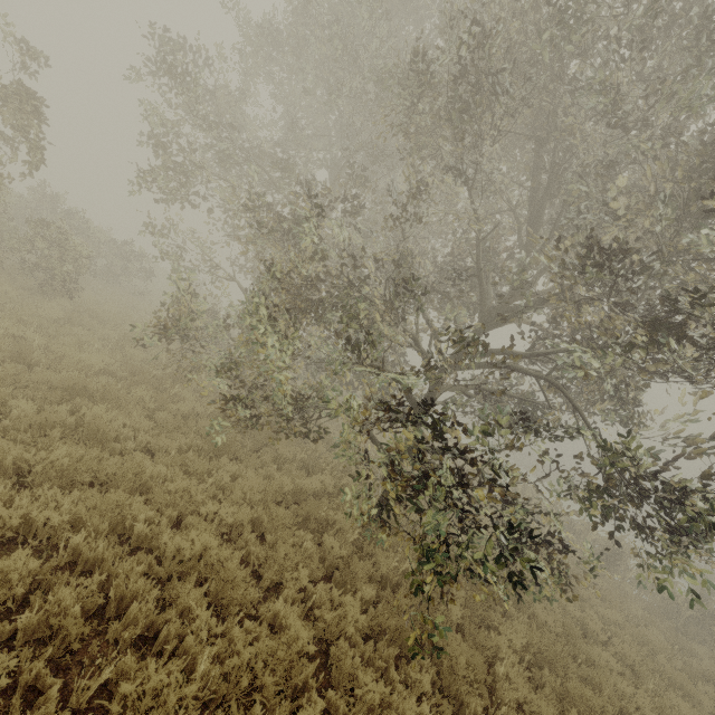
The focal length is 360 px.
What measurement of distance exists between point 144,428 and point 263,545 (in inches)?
145

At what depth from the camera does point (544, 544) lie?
6.44 meters

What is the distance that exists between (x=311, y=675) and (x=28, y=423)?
5621mm

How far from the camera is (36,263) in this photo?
11719 mm

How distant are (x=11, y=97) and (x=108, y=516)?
34.2 feet

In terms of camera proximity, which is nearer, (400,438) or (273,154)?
(400,438)

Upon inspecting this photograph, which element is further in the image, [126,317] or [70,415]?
[126,317]

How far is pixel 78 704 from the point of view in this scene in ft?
10.3

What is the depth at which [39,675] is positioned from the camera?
10.3 ft

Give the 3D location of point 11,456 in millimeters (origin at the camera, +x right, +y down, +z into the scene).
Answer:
(-4609, 1318, 4766)

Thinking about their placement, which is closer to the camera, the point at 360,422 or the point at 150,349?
the point at 360,422

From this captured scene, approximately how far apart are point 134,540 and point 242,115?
12.6 meters

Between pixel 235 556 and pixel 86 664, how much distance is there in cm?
197

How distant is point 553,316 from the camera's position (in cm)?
694

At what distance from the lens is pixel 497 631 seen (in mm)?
6605

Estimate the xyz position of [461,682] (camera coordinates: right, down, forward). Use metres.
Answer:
(1.50, 4.66, 5.13)

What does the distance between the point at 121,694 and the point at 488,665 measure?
20.0 ft

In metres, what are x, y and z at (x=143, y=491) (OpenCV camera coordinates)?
(-3.59, 2.24, 5.99)

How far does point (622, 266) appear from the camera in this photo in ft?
16.4

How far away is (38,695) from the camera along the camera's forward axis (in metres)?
3.09

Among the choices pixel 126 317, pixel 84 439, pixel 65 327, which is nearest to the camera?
pixel 84 439

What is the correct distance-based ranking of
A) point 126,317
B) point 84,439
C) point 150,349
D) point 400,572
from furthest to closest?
point 126,317
point 150,349
point 400,572
point 84,439
